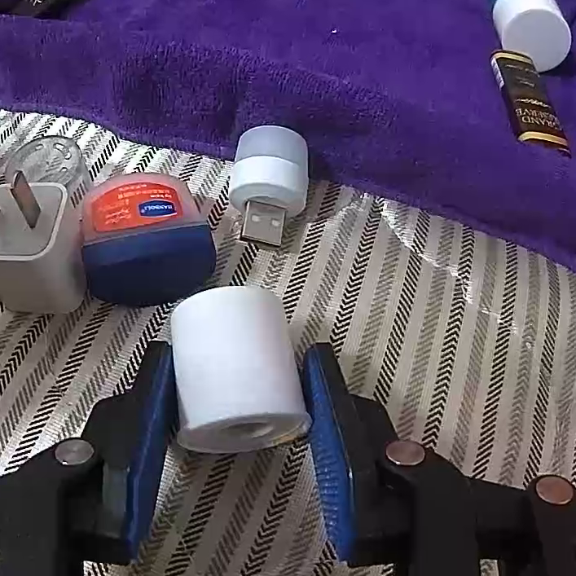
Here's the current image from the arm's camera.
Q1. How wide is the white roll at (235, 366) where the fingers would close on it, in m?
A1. about 0.026 m

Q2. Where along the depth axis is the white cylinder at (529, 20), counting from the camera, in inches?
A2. about 7.3 in

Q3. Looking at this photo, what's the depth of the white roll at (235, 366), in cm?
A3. about 10.1 cm

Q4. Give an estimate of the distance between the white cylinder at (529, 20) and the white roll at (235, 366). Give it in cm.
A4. about 20.0 cm

